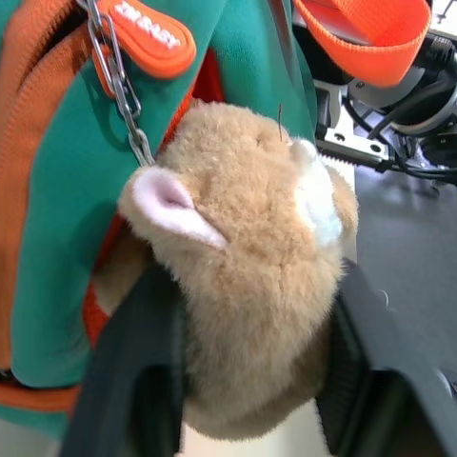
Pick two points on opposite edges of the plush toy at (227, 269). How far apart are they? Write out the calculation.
True size ≈ 5.4 cm
Edges: (189, 381), (278, 127)
Size in the image = sqrt((278 - 189)^2 + (381 - 127)^2) = 269 px
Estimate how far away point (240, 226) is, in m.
0.065
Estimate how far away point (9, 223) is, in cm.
8.7
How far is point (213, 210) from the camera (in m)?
0.067
